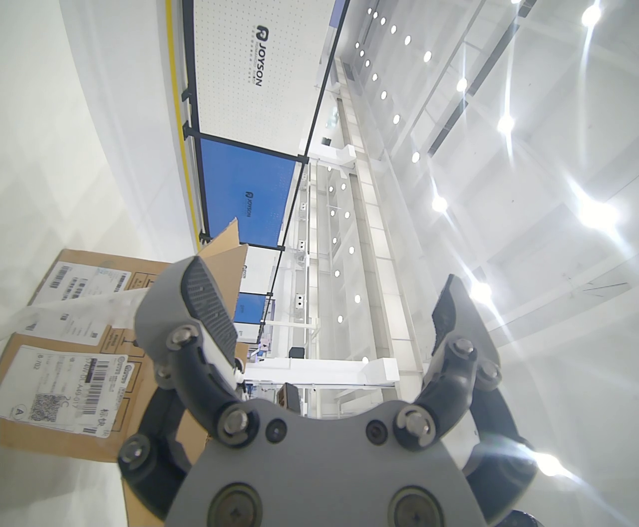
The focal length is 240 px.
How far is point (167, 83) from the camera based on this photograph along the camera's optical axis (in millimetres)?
1658

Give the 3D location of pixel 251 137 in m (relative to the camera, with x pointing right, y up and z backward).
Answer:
(-0.719, 1.195, -2.237)

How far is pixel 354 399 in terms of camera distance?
669.1 cm

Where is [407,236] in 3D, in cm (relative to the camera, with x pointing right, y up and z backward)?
(201.5, 66.4, -598.7)

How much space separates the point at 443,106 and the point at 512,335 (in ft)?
15.990

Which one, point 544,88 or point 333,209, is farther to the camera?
point 333,209

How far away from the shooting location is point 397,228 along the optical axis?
20.739 feet

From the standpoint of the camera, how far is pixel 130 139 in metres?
1.379

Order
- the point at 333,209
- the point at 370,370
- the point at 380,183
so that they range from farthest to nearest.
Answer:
the point at 333,209 → the point at 380,183 → the point at 370,370

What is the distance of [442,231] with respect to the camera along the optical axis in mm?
5216

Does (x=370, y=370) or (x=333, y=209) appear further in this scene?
(x=333, y=209)

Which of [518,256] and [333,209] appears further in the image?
[333,209]

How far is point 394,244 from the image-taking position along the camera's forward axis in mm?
6399

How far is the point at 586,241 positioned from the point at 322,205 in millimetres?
7054

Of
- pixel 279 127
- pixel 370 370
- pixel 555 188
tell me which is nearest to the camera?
pixel 279 127

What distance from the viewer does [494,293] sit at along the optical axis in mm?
4178

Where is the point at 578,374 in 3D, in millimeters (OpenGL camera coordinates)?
(3544, -1584, -3050)

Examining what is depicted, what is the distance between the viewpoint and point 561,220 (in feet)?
10.865

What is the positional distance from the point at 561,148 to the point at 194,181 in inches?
195.76

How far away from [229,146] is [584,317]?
5050 mm

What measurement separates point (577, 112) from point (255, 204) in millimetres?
4603

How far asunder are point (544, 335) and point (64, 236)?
509.4cm

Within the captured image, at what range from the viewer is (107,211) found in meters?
0.376
